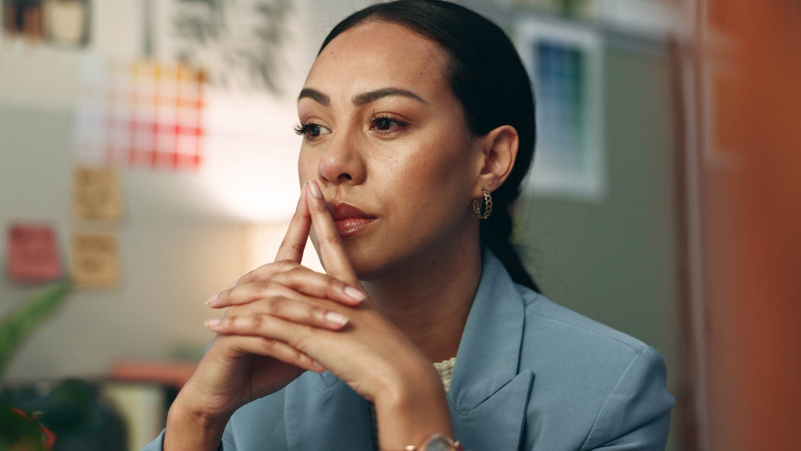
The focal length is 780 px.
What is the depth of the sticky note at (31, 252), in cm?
243.4
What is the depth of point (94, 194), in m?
2.553
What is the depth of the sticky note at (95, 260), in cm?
254.3
